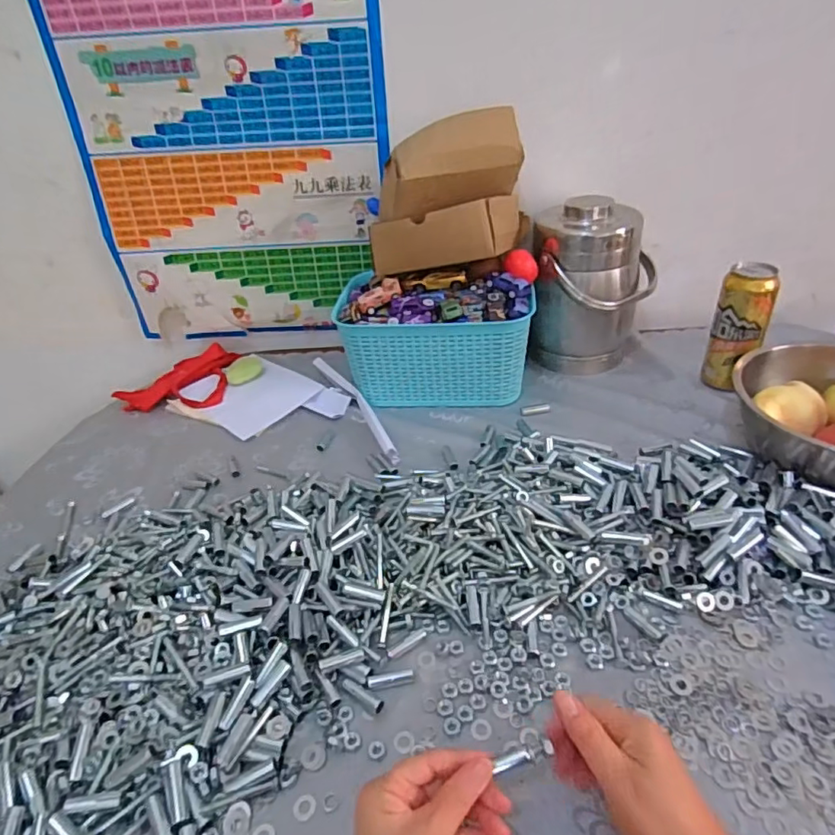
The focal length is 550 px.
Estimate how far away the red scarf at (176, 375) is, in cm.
92.5
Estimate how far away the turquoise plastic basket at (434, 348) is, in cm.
82.4
